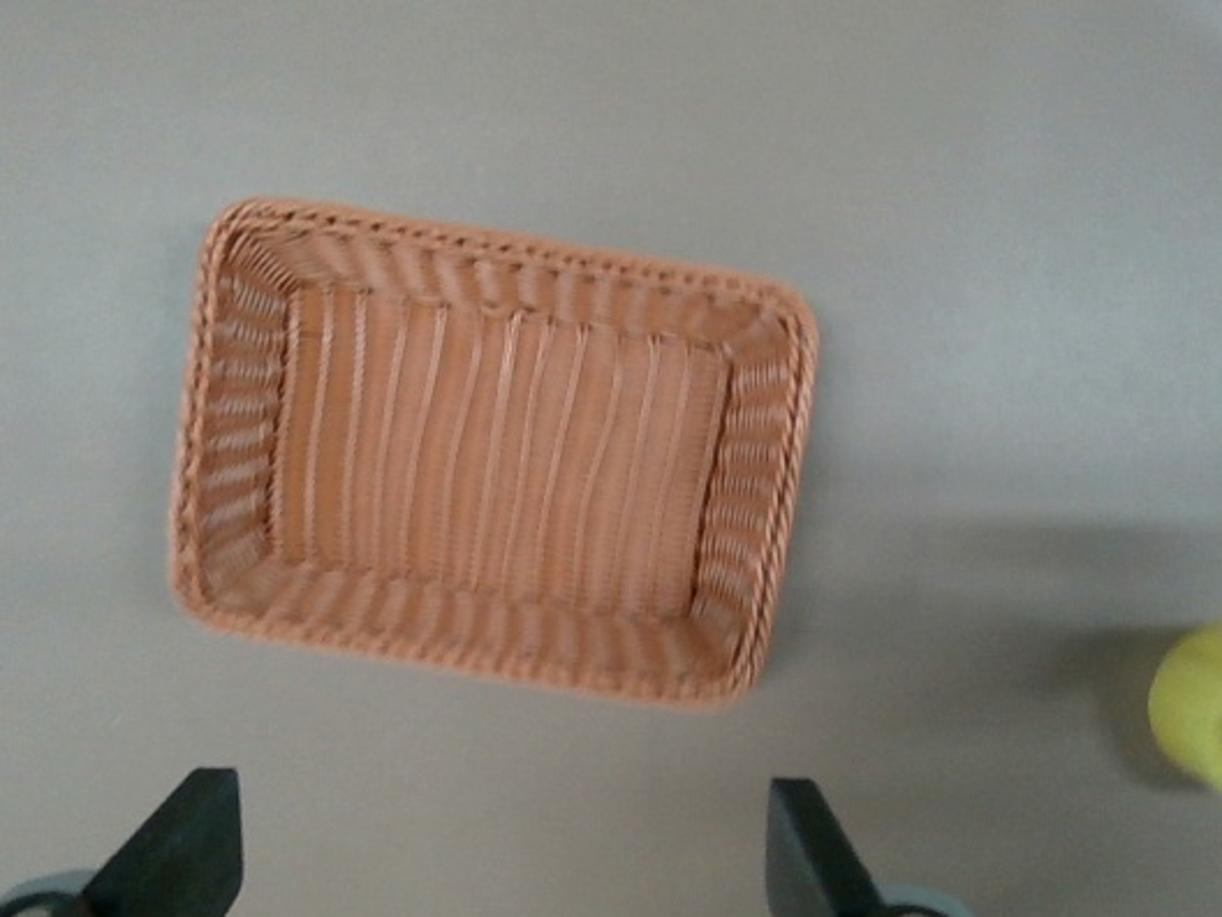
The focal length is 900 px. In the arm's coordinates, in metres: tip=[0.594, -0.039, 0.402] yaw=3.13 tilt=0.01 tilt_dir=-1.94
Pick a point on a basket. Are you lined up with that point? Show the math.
Basket: pixel (487, 455)
Going straight down, the gripper lands at: (544, 539)
Gap right in the picture ~ -0.035 m
Gap up in the picture ~ 0.054 m
Picture right, in the arm's axes = (cos(yaw), sin(yaw)) = (cos(3.13), sin(3.13)) = (-1.000, 0.012)
Picture up, in the arm's axes = (-sin(yaw), cos(yaw)) = (-0.012, -1.000)
Move = gap right * picture right + gap up * picture up = -0.035 * (-1.000, 0.012) + 0.054 * (-0.012, -1.000) = (0.034, -0.054) m
Goal = tip + move = (0.594, -0.039) + (0.034, -0.054) = (0.628, -0.093) m
Distance to move = sqrt(0.034**2 + (-0.054)**2) = 0.064 m
Lined up (within 0.02 m)? 0.064 >= 0.02, so no
